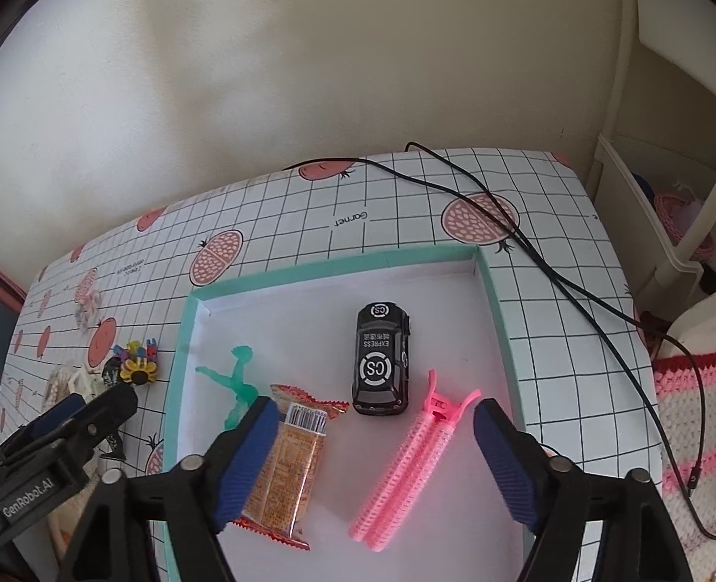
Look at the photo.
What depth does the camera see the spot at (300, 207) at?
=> 29.1cm.
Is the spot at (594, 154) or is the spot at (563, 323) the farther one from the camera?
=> The spot at (594, 154).
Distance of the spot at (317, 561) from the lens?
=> 13.0cm.
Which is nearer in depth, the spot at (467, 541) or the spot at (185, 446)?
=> The spot at (467, 541).
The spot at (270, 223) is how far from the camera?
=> 29.0cm.
